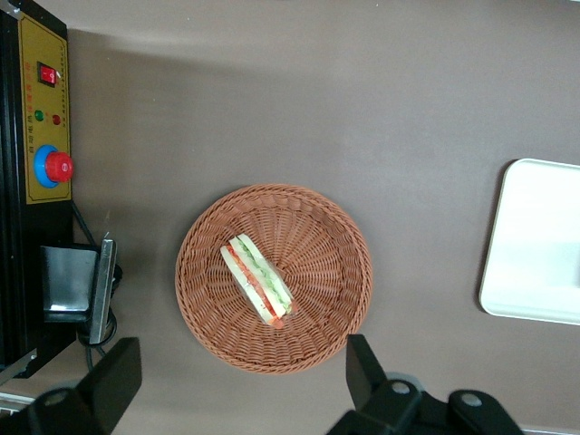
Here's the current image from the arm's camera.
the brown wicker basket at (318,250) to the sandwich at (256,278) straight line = 122 millimetres
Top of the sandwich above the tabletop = 132 millimetres
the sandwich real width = 53 millimetres
